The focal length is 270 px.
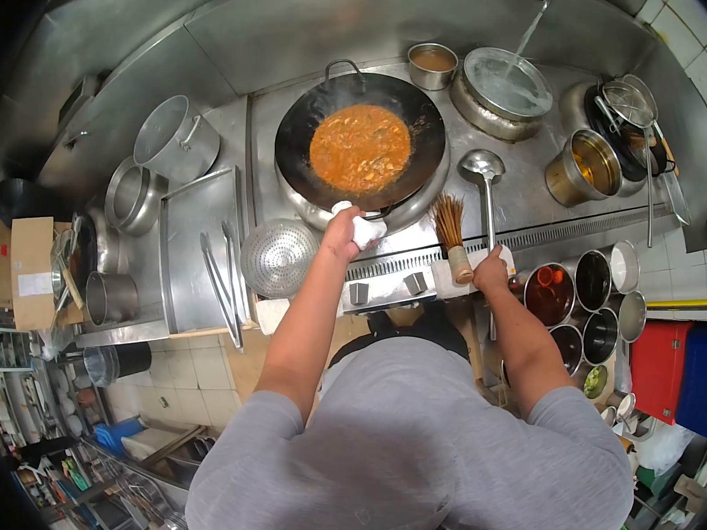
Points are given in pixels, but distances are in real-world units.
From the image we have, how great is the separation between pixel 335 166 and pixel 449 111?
0.520 m

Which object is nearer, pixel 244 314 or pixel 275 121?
pixel 244 314

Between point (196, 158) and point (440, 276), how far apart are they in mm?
877

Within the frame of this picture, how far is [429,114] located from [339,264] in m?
0.472

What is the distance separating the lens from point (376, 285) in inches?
29.35

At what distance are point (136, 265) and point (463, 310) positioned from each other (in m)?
1.754

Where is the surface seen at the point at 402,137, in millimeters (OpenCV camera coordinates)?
(132, -358, 697)

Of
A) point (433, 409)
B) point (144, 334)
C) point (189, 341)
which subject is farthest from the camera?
point (189, 341)

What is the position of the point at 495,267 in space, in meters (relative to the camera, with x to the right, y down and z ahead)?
(0.361, 0.007, 0.630)

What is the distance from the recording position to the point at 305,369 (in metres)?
0.400

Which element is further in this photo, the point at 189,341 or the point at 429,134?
the point at 189,341

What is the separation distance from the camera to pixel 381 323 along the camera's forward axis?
1.446 metres

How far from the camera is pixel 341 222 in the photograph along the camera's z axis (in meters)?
0.541

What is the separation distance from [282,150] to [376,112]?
29.7 cm

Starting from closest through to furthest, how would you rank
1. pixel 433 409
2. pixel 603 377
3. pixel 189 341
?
1. pixel 433 409
2. pixel 603 377
3. pixel 189 341

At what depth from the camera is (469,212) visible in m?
0.812

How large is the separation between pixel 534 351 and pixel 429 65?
3.144 ft

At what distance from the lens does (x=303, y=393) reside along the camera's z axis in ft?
1.224

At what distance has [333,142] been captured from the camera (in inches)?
28.67

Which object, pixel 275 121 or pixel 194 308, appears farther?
pixel 275 121

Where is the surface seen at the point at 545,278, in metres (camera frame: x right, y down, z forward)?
(0.508, 0.038, 0.592)

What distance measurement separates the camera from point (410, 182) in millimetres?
683

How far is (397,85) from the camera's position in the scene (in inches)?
25.04
